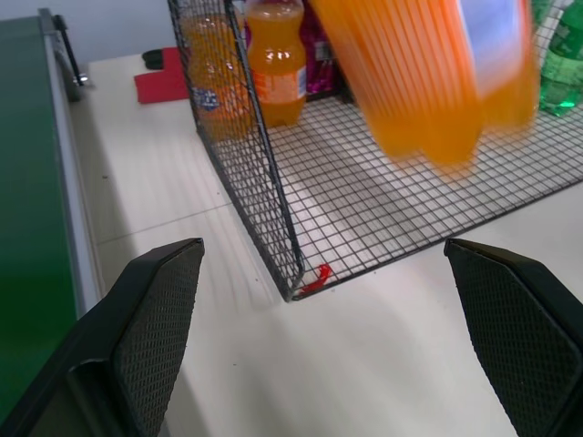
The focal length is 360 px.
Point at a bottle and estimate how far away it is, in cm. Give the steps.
Pixel: (561, 76)
Edge pixels: (561, 17), (561, 115)
Apparent span = 115 - 17 = 98 px
Physical span: about 10.9 cm
Depth = focal length * physical span / apparent span = 360 * 10.9 / 98 = 40.0 cm
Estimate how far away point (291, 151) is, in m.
0.402
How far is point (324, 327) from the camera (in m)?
0.251
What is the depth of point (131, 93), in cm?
48.1
